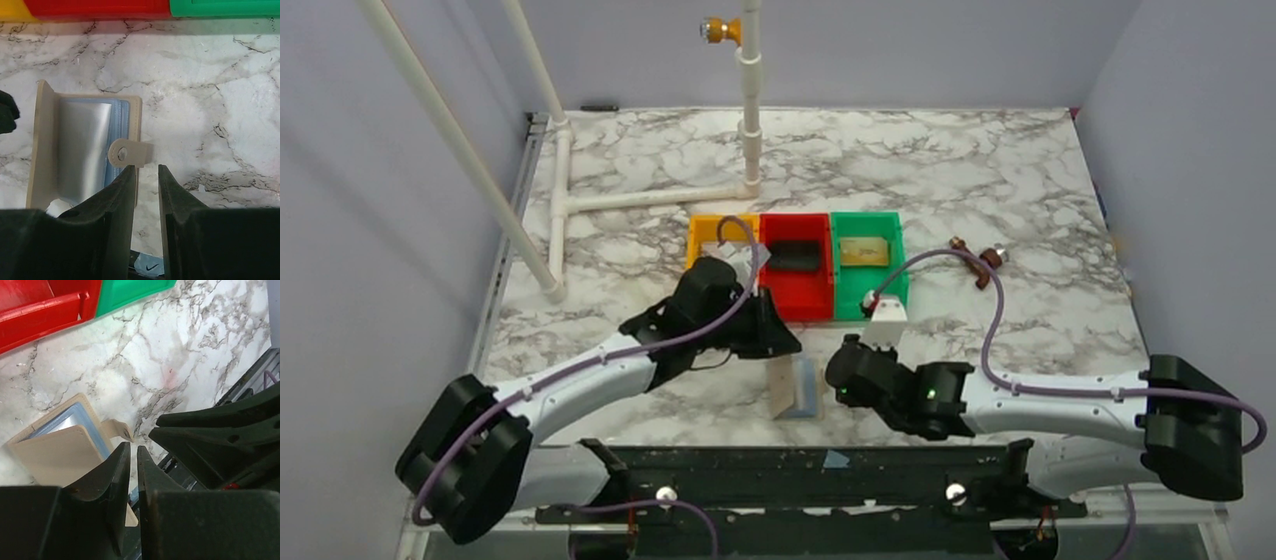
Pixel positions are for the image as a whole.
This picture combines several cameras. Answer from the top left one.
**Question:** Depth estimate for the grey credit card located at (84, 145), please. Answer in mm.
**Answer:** 205 mm

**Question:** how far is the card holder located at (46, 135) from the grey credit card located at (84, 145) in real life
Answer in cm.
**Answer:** 3.3 cm

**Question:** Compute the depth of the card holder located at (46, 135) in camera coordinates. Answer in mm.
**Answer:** 200 mm

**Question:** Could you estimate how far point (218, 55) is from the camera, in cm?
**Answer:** 18.1 cm

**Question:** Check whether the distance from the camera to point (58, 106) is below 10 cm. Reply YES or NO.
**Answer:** NO

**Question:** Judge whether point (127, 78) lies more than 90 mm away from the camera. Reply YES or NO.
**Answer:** YES

